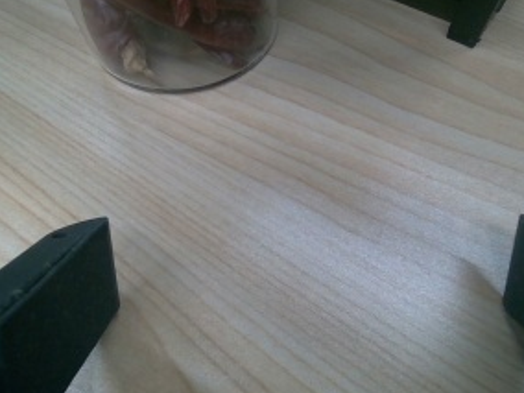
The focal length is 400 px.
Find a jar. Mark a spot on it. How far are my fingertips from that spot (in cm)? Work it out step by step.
Where the fingertips would meet: at (302, 224), depth ≈ 11.2 cm
Jar: at (178, 32), depth ≈ 10.9 cm
Forward = object depth - fingertip depth = 10.9 - 11.2 = -0.3 cm
Right of the fingertips ≈ -3.4 cm
Down from the fingertips ≈ -5.2 cm
Straight-line distance = sqrt(forward^2 + right^2 + down^2) = sqrt((-0.3)^2 + (-3.4)^2 + (-5.2)^2) = 6.2 cm
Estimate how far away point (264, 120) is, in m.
0.120
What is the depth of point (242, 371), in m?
0.089
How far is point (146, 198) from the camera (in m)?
0.109
